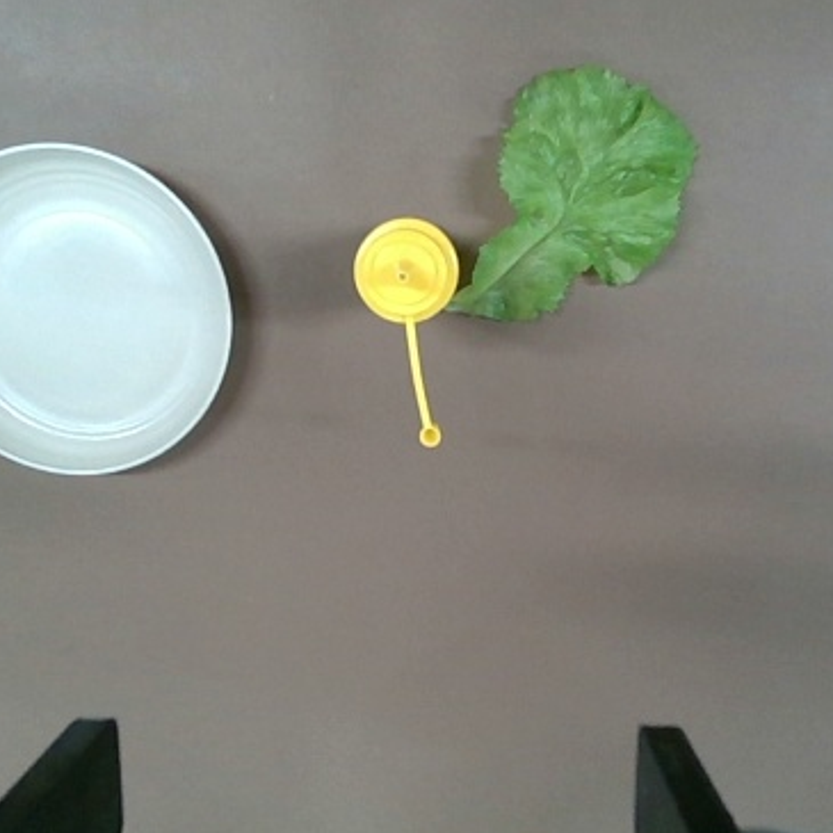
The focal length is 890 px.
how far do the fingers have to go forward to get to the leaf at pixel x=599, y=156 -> 372 mm
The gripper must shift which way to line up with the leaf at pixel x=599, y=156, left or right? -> right
